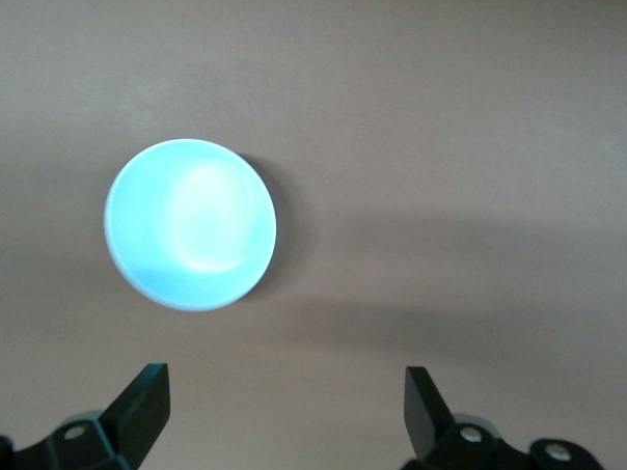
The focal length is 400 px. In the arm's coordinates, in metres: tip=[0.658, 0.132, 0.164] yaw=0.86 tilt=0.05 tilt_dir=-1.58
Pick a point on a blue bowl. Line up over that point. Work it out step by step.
Blue bowl: pixel (190, 223)
Where the gripper would land: (309, 272)
Error right in the picture ≈ -0.093 m
Error up in the picture ≈ 0.042 m
Picture right, in the arm's axes = (cos(yaw), sin(yaw)) = (cos(0.86), sin(0.86)) = (0.652, 0.758)
Picture up, in the arm's axes = (-sin(yaw), cos(yaw)) = (-0.758, 0.652)
Move = error right × picture right + error up × picture up = -0.093 × (0.652, 0.758) + 0.042 × (-0.758, 0.652) = (-0.092, -0.043) m
Goal = tip + move = (0.658, 0.132) + (-0.092, -0.043) = (0.566, 0.089) m
Distance to move = √((-0.092)² + (-0.043)²) = 0.102 m
Lined up before moving (within 0.02 m)? 0.102 ≥ 0.02, so no
